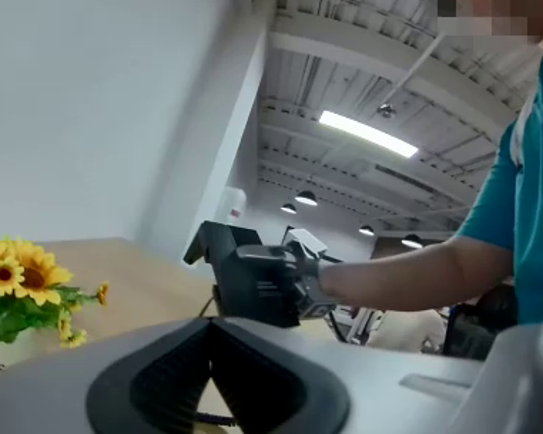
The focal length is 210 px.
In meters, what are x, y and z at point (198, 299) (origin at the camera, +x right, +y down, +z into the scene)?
(-0.214, 0.262, 0.618)

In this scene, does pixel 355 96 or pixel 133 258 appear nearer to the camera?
pixel 133 258

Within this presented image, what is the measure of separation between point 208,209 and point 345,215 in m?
4.187

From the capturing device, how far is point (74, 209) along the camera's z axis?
1.604ft

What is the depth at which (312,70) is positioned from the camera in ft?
6.999

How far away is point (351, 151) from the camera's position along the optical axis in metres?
3.313

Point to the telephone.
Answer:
(244, 275)

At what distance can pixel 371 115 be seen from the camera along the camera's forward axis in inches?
102.06

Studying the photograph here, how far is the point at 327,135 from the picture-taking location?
322.5 centimetres

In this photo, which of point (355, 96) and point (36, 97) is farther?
point (355, 96)

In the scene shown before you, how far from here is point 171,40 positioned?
68.4 centimetres

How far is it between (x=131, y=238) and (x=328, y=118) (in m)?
2.003

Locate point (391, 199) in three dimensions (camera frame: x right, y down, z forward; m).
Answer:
(2.465, -0.337, 4.459)

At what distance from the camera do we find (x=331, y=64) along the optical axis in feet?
6.515

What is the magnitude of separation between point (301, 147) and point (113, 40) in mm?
3652

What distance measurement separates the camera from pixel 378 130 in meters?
2.020

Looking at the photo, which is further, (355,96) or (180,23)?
(355,96)

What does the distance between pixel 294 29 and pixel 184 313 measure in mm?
1972
